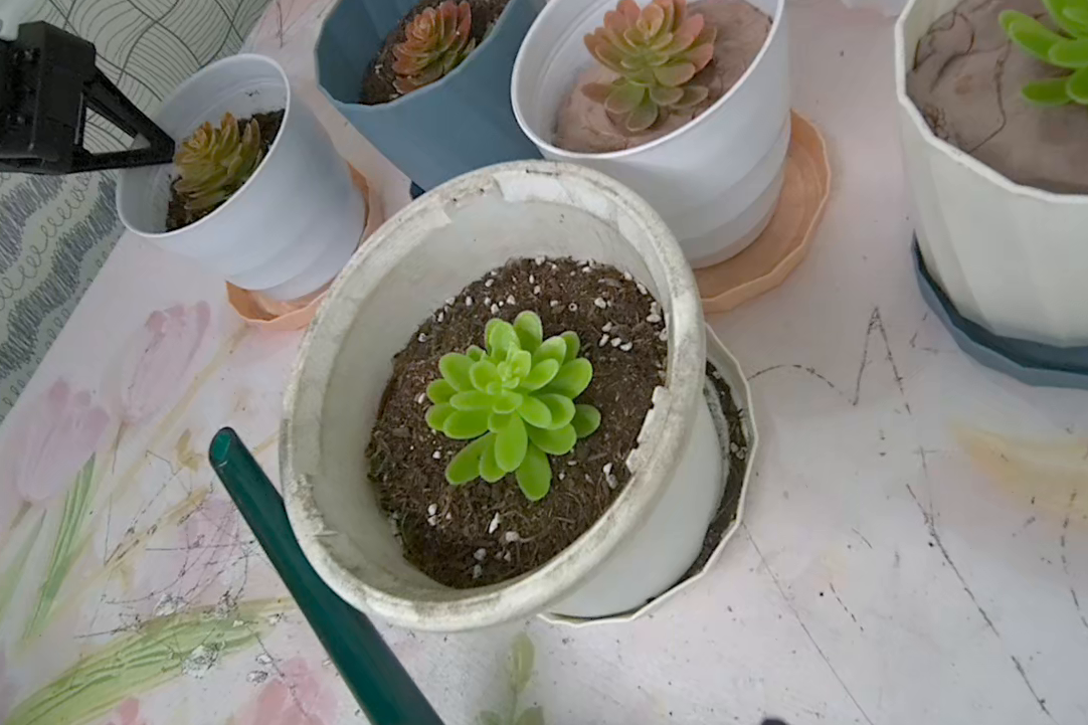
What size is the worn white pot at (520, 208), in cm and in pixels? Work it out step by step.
Real size ≈ 16.4 cm
Edges: (468, 172), (518, 616)
Size in pixels = sqrt((518 - 468)^2 + (616 - 172)^2) = 447 px
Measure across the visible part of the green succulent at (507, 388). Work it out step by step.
Real size ≈ 6.4 cm
Edges: (486, 327), (544, 494)
Size in pixels = sqrt((544 - 486)^2 + (494 - 327)^2) = 177 px
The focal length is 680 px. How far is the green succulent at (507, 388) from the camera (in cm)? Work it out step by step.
Distance = focal length * real size / size in pixels = 680 * 6.4 / 177 = 24.6 cm
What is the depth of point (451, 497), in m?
0.261
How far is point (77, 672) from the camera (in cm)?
45.0
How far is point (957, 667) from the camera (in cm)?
27.2
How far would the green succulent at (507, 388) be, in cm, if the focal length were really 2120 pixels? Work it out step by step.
Distance = focal length * real size / size in pixels = 2120 * 6.4 / 177 = 76.7 cm
